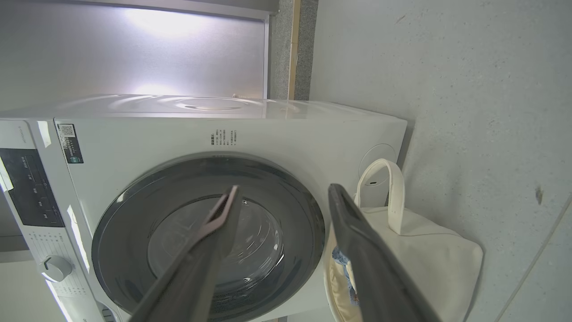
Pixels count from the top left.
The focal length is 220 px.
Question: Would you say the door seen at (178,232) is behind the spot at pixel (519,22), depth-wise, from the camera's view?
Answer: yes

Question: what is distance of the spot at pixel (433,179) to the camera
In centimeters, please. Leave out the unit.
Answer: 50.7

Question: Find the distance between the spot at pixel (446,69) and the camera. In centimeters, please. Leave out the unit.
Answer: 47.9

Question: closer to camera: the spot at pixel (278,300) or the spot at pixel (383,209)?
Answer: spot at pixel (383,209)

